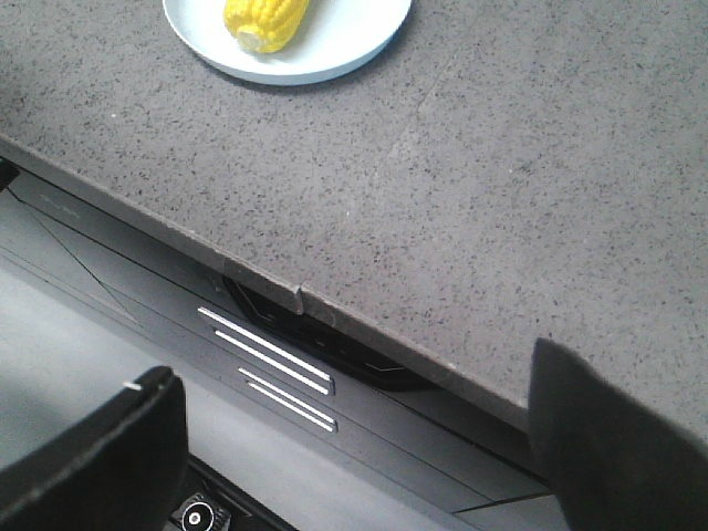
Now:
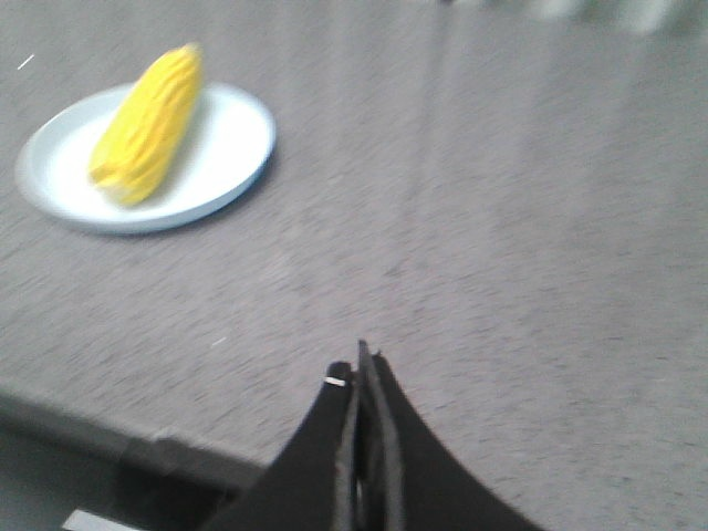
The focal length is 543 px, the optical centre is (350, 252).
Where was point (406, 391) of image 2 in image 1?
[521, 290]
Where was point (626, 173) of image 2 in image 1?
out of view
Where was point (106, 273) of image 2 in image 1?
[247, 124]
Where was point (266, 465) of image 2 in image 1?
[385, 333]
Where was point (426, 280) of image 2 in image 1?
[557, 182]
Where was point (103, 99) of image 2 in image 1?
out of view
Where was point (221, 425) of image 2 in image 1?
[351, 290]
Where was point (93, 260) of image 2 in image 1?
[234, 108]
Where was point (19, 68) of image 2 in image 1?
out of view
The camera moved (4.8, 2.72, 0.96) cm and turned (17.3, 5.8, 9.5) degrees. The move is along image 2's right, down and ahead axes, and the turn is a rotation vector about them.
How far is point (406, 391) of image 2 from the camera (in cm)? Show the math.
Match in image 1: (521, 290)
Lens distortion: small
With the camera's turn undone = (521, 290) rotated by (-17.3, -5.8, -9.5) degrees = (489, 433)
Shift in x = 489 - 406 = 83 px
Pixels from centre = 489 - 350 = 139 px
Depth = (focal length · move right - pixels from centre · move ahead) / shift = (543 · 4.8 - 139 · 0.96) / 83 = (2606.4 - 133.44) / 83 = 2472.96 / 83 = 29.8 cm
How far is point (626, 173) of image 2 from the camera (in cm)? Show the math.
Match in image 1: out of view, so can't triangulate
Depth by eye ≈ 45.9 cm
